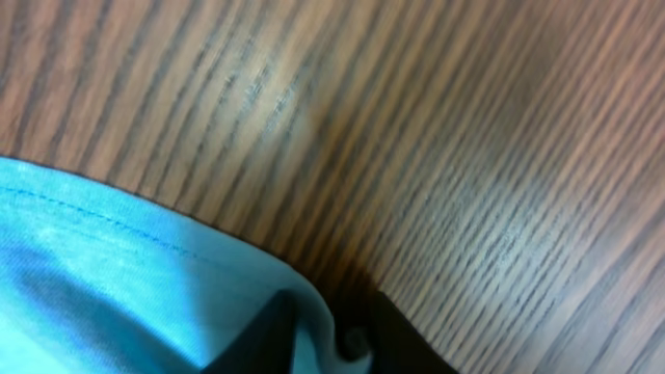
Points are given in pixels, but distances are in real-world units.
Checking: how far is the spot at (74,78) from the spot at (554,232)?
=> 13.4 cm.
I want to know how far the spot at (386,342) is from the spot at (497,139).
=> 5.8 cm.
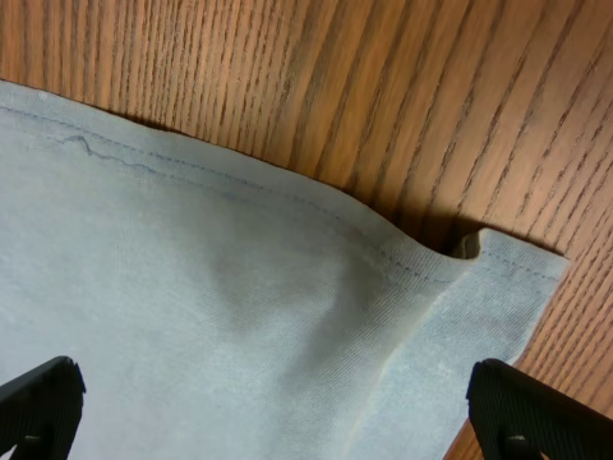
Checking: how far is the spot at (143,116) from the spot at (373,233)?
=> 9.2 cm.
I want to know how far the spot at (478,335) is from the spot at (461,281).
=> 2.6 cm.
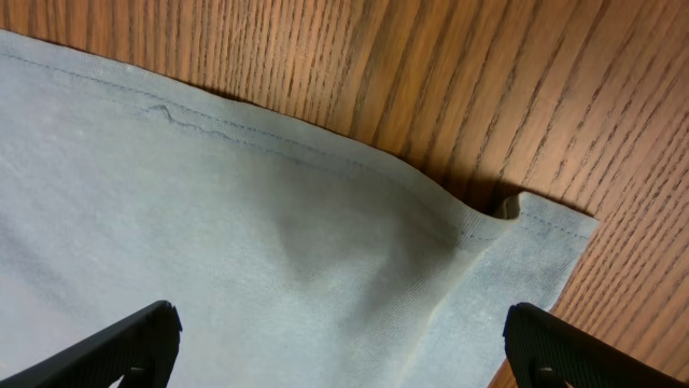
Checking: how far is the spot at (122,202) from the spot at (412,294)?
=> 14.1 cm.
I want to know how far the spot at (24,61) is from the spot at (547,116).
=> 20.6 cm.
